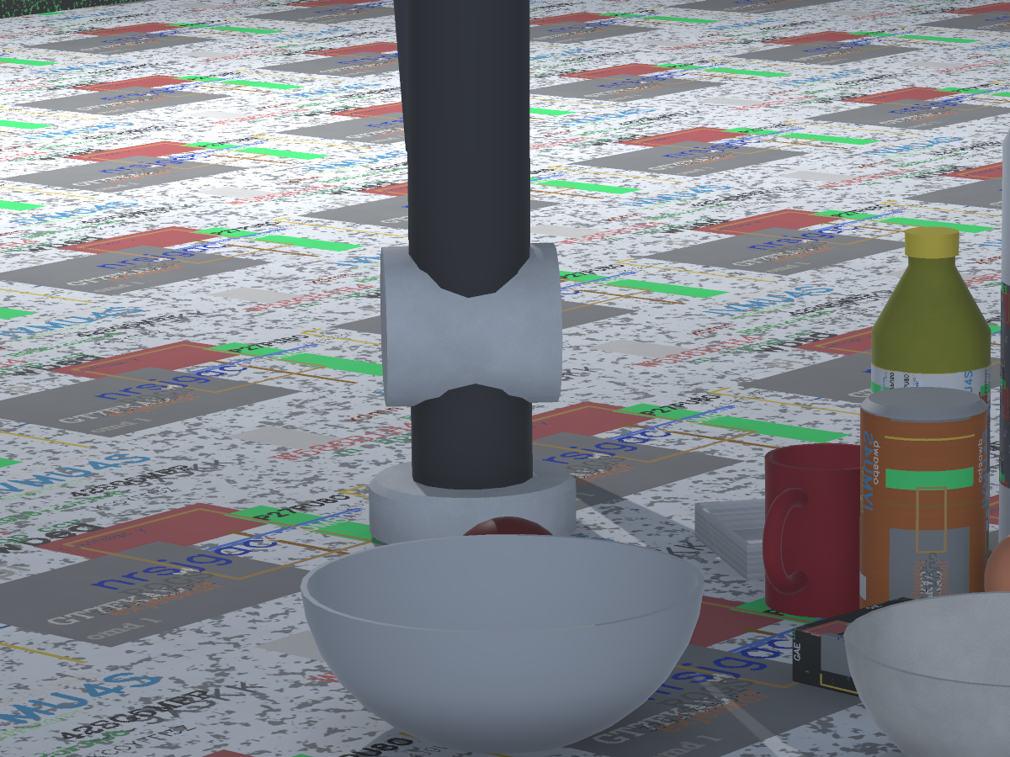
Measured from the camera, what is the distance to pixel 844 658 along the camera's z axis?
6.716 feet

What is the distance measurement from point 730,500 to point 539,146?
1604 millimetres

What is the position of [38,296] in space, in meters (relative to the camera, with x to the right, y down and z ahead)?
(-0.360, -0.063, 3.189)

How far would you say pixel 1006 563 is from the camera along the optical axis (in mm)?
2135

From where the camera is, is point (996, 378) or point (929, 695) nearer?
point (929, 695)

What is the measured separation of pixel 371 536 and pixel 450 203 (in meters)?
0.21

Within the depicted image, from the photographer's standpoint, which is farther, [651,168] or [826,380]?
[651,168]

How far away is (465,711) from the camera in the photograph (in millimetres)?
1913

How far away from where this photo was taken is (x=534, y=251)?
2.35m

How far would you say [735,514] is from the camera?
2.38 metres

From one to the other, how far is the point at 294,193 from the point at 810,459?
1502 mm

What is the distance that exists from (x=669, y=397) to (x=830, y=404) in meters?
0.11

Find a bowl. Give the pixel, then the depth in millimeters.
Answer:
[502,668], 1896 millimeters

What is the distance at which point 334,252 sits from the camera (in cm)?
337.0

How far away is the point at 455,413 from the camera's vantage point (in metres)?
2.35

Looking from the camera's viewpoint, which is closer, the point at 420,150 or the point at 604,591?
the point at 604,591

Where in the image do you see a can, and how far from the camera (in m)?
[922, 494], 2.134 m

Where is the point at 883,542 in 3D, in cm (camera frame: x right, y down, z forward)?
(19.7, 8.5, 214.9)

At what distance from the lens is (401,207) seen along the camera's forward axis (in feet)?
11.81
